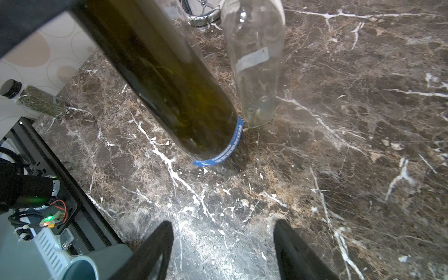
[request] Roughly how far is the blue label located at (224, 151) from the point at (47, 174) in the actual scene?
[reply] 0.486 m
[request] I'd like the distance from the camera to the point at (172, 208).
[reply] 0.298 m
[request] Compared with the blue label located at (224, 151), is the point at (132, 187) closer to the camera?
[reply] No
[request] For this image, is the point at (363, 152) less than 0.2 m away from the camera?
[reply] No
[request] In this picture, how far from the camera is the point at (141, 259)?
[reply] 0.065 m
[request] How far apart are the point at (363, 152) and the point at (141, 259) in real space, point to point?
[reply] 0.325 m
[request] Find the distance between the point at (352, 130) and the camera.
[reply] 0.269 m
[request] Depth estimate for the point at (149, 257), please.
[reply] 0.068 m
